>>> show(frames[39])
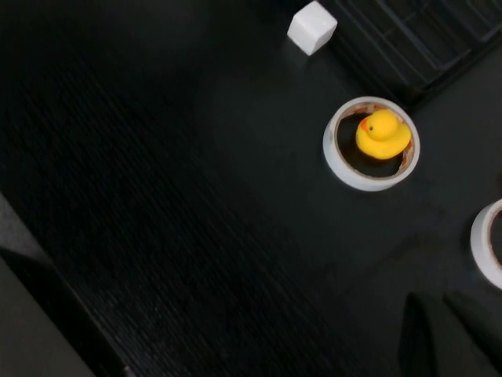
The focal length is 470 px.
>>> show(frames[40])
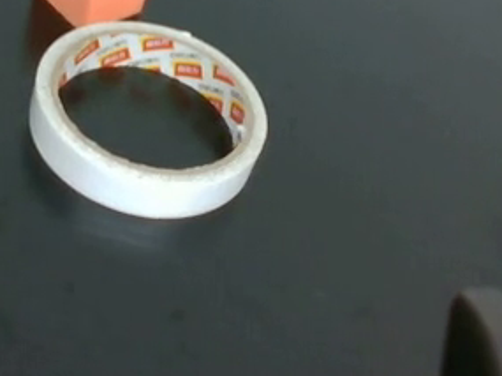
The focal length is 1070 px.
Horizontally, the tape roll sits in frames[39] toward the right.
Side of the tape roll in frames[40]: left.
